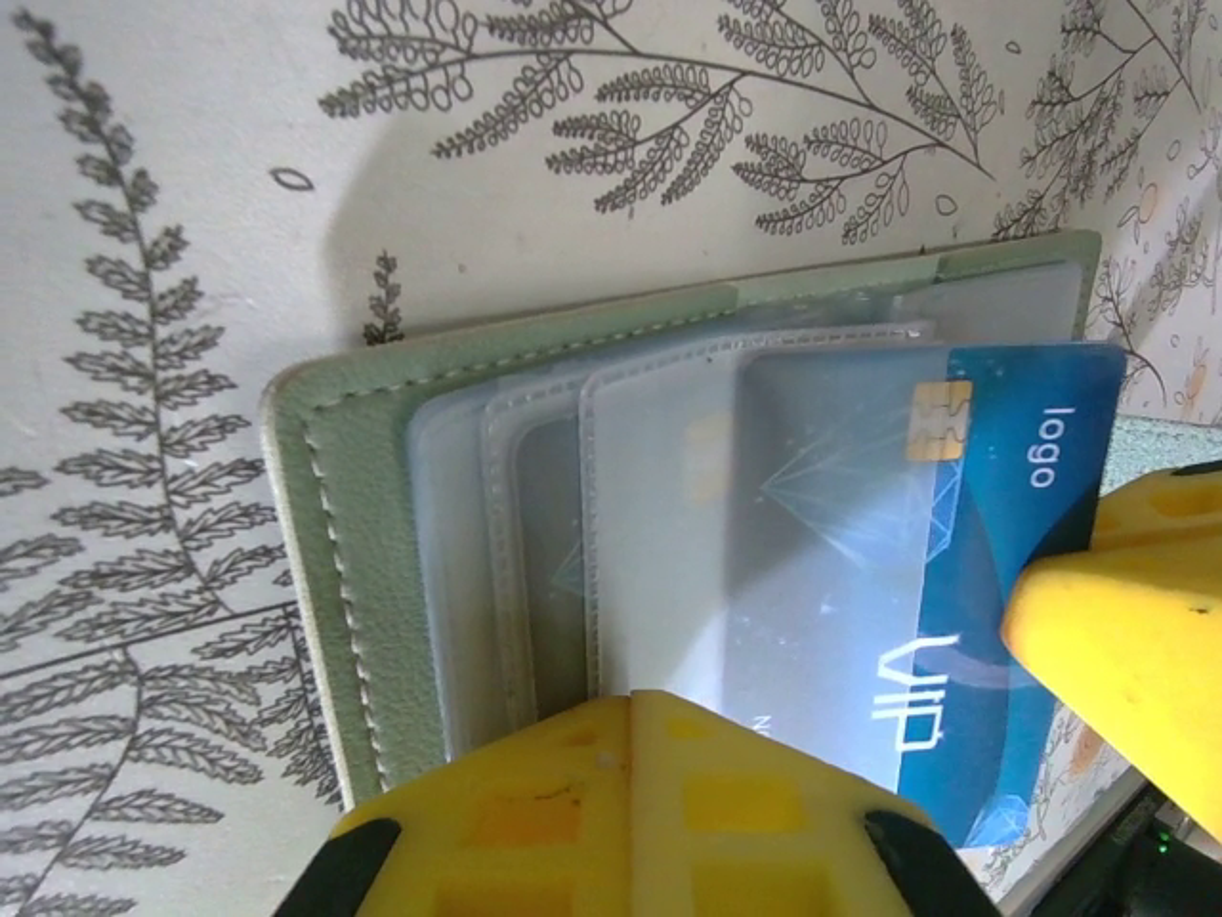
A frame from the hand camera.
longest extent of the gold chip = 1.1 cm.
